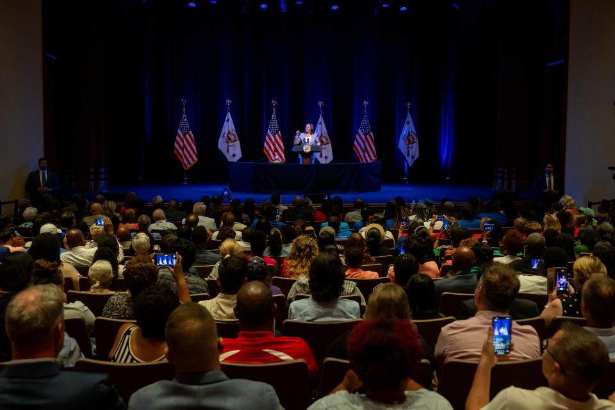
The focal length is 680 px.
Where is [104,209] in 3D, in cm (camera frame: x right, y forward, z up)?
(-279, 930, -7)

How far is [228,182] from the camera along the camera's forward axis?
17.0m

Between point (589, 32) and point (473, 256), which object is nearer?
point (473, 256)

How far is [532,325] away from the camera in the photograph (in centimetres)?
355

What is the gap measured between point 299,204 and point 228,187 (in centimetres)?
678

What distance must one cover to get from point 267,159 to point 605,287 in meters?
16.5

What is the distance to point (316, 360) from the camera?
12.0 ft

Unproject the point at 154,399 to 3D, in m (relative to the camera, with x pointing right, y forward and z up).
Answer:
(-0.48, 2.15, -0.62)

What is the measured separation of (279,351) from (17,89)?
10995 mm

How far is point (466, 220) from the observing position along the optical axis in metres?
8.29

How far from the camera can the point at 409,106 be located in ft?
60.0

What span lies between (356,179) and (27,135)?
679 centimetres

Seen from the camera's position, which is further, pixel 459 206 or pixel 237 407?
pixel 459 206

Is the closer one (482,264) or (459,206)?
(482,264)

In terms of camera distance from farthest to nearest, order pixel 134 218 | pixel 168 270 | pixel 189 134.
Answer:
1. pixel 189 134
2. pixel 134 218
3. pixel 168 270

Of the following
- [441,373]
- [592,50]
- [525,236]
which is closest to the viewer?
[441,373]

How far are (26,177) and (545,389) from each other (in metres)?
12.1

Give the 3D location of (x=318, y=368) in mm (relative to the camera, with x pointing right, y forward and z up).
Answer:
(50, 3209, -774)

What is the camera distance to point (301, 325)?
353 cm

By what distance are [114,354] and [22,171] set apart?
10434mm

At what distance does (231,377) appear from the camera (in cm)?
273

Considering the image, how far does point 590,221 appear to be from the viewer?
26.9 ft

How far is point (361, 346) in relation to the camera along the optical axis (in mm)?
2076
